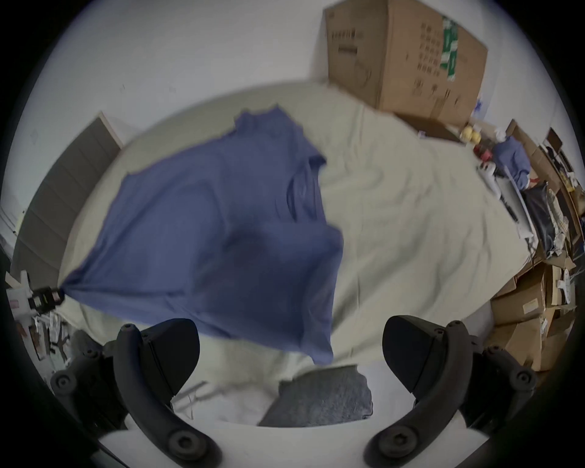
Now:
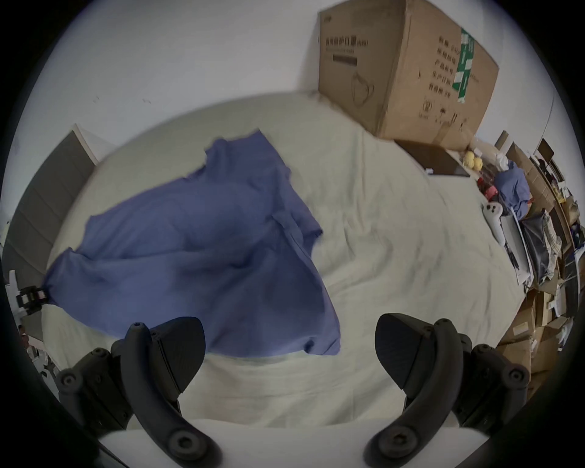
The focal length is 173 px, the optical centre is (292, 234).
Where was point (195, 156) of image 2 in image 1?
[225, 124]
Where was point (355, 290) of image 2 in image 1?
[353, 197]
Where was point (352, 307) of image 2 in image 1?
[351, 207]
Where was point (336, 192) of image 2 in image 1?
[338, 141]
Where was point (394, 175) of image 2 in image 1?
[388, 134]
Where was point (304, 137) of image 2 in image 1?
[315, 110]
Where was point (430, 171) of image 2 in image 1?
[423, 133]
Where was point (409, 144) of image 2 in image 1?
[408, 117]
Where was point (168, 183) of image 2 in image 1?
[203, 143]
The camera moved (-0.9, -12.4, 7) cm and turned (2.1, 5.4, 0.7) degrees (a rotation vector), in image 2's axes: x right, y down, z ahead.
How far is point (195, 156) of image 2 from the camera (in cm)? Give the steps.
Match in image 1: (225, 124)
Lens distortion: too large to triangulate
Depth: about 37.3 cm
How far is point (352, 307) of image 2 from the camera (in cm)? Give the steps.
Match in image 1: (351, 207)
Lens distortion: too large to triangulate
Depth: about 19.7 cm
